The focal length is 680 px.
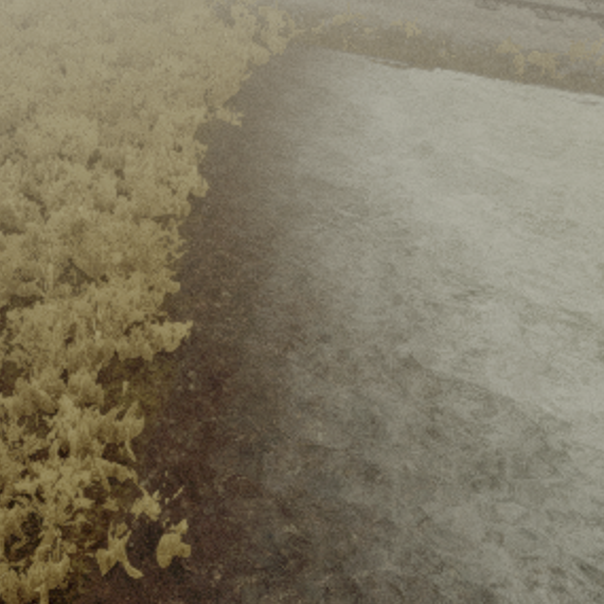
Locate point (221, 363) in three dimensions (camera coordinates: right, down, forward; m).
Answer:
(-0.83, 0.57, 6.87)

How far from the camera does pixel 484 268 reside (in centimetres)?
895

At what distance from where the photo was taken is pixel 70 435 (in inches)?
218

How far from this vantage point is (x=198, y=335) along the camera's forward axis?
23.2ft

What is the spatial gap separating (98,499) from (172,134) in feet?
19.2

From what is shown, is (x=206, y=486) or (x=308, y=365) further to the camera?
(x=308, y=365)

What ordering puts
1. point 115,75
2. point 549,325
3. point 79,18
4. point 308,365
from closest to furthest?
point 308,365 < point 549,325 < point 115,75 < point 79,18

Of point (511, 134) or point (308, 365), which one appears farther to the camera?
point (511, 134)

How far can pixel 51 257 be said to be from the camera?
22.3 feet

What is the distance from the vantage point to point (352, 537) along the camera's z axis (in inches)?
229

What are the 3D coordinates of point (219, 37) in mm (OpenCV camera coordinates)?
(-1627, -5194, 12564)

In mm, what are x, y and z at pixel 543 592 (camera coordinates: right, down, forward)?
(1858, 2208, 5815)

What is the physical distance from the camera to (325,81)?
41.2 ft

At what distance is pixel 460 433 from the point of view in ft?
22.4

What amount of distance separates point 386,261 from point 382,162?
258 cm

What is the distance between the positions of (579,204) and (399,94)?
3964 millimetres

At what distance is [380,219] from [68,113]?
448cm

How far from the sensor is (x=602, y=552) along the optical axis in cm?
620

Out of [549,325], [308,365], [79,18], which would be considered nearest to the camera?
[308,365]

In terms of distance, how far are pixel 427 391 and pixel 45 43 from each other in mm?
8961

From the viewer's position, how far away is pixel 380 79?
13081 mm

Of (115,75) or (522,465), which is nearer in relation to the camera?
(522,465)

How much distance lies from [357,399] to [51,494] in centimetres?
303
